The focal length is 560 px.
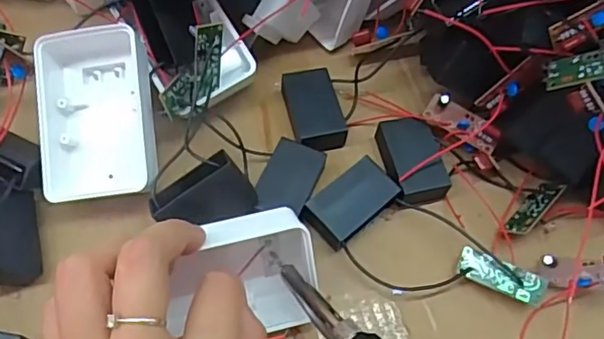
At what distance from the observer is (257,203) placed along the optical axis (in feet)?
0.990

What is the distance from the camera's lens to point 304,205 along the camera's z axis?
303 mm

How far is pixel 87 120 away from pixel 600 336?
11.85 inches

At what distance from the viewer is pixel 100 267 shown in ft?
0.668

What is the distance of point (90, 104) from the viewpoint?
321 millimetres

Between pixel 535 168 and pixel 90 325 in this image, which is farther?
pixel 535 168

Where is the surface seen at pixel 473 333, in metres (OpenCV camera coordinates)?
(0.089, 0.086, 0.294)

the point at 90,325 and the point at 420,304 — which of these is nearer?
the point at 90,325

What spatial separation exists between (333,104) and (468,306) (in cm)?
13.7

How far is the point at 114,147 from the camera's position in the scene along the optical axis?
31.8 cm

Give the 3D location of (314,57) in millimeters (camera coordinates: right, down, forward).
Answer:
(8, -73, 369)

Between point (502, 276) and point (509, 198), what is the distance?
5.4 centimetres

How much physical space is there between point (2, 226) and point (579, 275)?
0.296 m

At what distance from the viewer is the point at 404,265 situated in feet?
1.008

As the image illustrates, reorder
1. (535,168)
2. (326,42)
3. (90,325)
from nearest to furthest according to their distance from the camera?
(90,325) → (535,168) → (326,42)

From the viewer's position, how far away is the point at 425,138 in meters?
0.326

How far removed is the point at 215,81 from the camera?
32.8cm

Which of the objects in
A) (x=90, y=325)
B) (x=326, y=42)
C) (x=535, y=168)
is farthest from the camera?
(x=326, y=42)

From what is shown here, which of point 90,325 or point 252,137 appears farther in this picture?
point 252,137

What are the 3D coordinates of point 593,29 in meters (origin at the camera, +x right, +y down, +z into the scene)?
(0.142, -0.068, 0.275)

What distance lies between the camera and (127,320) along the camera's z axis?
0.195 meters

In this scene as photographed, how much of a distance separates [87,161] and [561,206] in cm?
27.0

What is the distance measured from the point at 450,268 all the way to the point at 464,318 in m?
0.026
